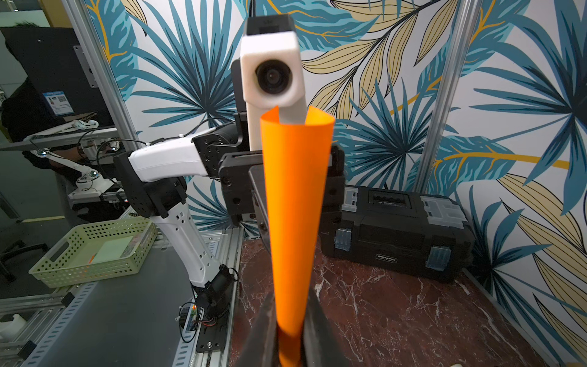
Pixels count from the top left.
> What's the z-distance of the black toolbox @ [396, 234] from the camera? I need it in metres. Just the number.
0.585
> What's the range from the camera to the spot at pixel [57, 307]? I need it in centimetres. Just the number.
61.7
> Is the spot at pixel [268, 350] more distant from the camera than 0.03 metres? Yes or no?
Yes.
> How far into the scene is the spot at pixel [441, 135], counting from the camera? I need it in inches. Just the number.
28.3
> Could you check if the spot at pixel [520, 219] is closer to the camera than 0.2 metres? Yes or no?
No.
